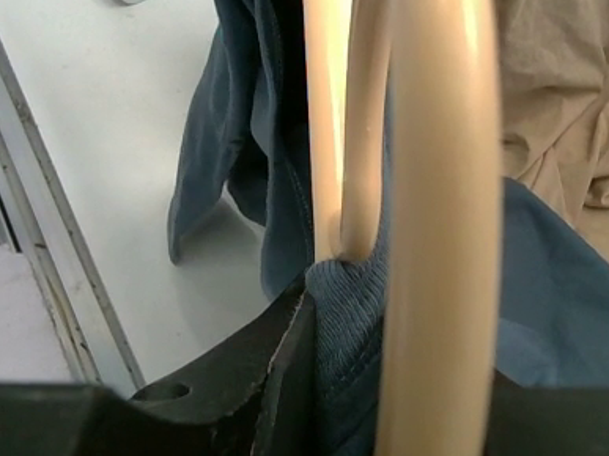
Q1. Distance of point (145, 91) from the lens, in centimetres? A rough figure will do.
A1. Looks like 66 centimetres.

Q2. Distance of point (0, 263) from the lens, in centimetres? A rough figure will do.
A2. Looks like 54 centimetres.

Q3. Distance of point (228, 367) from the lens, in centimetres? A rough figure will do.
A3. Looks like 9 centimetres.

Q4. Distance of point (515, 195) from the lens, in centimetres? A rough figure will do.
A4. Looks like 54 centimetres.

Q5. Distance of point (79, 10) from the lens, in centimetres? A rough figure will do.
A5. Looks like 72 centimetres.

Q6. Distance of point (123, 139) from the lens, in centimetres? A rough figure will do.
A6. Looks like 62 centimetres.

